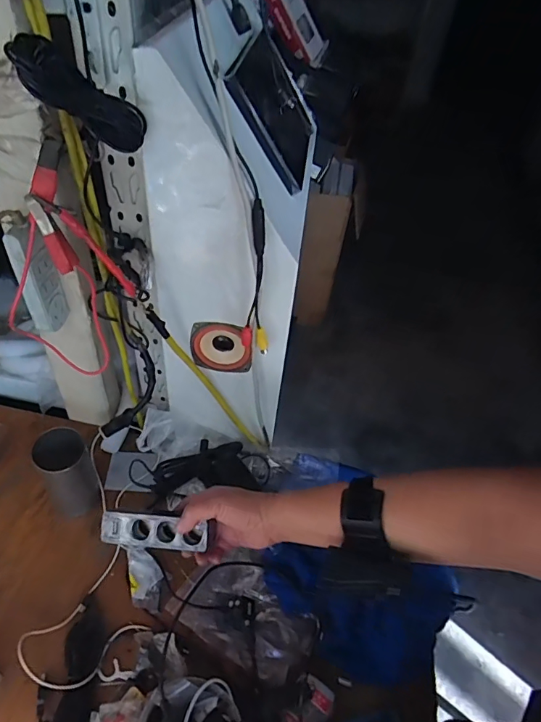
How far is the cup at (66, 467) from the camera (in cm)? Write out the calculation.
Opposite edges: (48, 430), (87, 514)
Real size ≈ 11.8 cm
Size in the image = √((87 - 48)² + (514 - 430)²) = 93 px
Focal length ≈ 460 px
Distance from the camera = focal length · real size / size in the image = 460 · 11.8 / 93 = 58.4 cm
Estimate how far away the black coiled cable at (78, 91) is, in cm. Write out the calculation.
Opposite edges: (8, 43), (142, 146)
Real size ≈ 12.9 cm
Size in the image = √((142 - 8)² + (146 - 43)²) = 169 px
Distance from the camera = focal length · real size / size in the image = 460 · 12.9 / 169 = 35.1 cm
